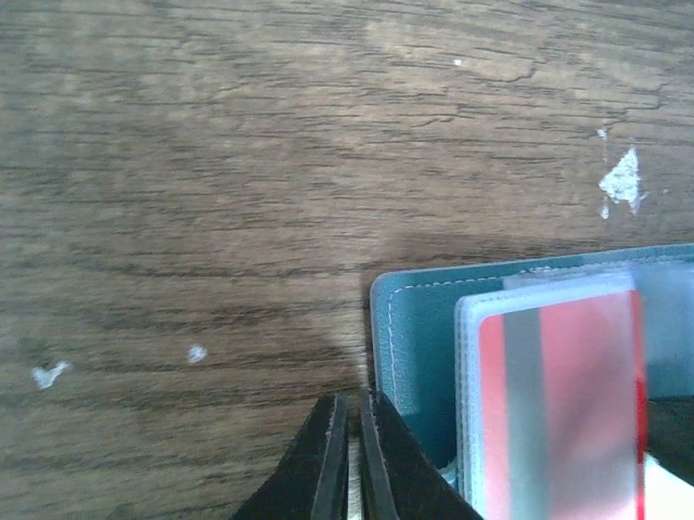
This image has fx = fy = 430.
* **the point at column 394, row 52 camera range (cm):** 10.0
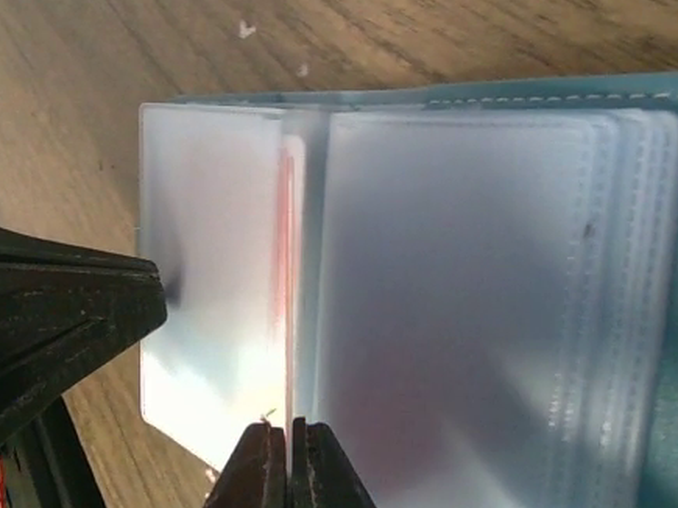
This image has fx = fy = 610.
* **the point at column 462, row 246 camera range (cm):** 10.6
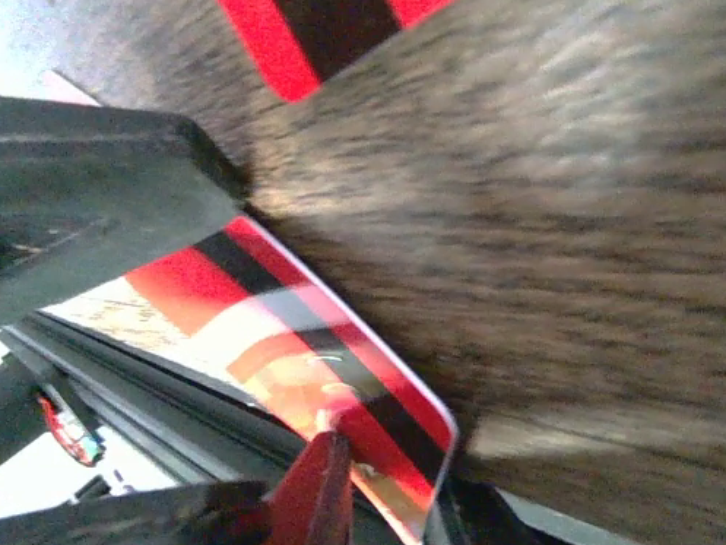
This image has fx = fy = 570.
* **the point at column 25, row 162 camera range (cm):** 5.3
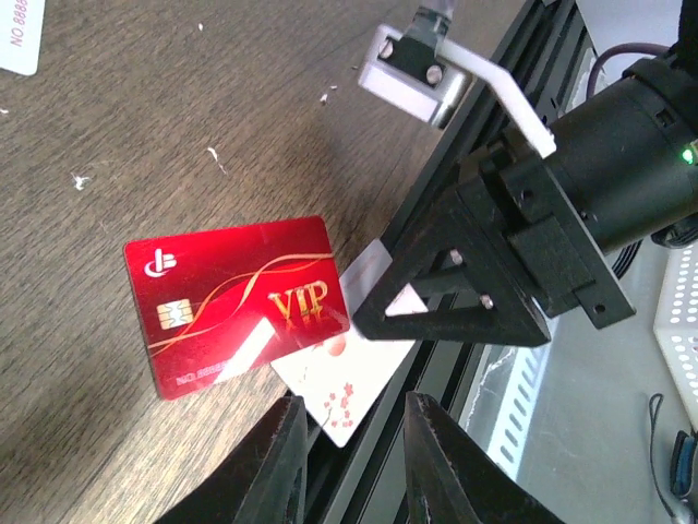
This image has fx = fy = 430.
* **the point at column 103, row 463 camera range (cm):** 12.5
